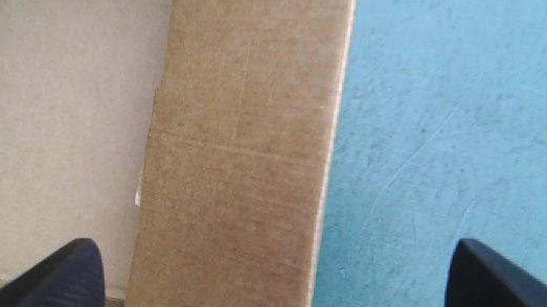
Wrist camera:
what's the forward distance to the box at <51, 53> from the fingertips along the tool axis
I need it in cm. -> 19.5cm
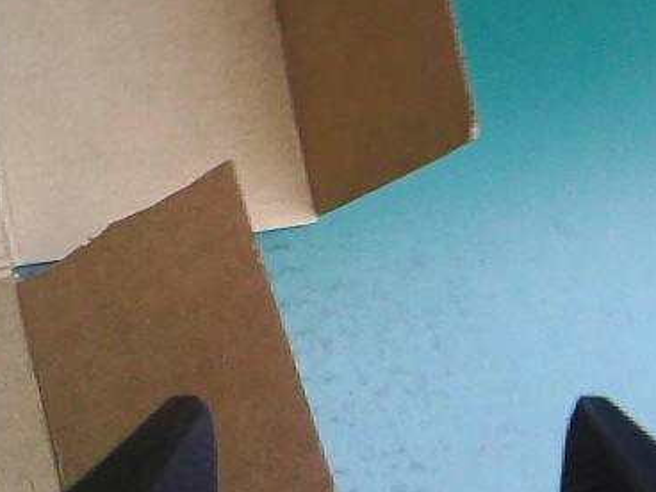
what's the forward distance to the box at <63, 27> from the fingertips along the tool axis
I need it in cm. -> 17.6cm
